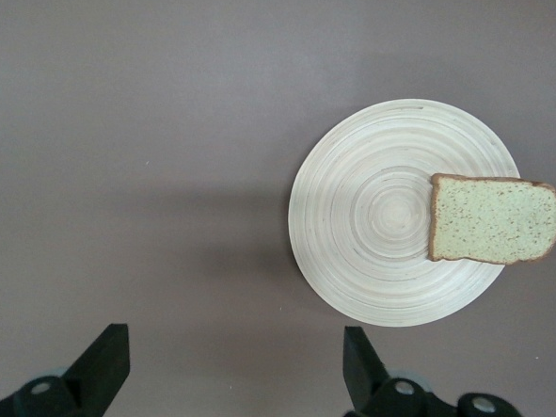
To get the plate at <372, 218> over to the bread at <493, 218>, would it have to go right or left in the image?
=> Right.
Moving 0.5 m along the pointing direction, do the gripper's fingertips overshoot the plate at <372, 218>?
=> Yep.
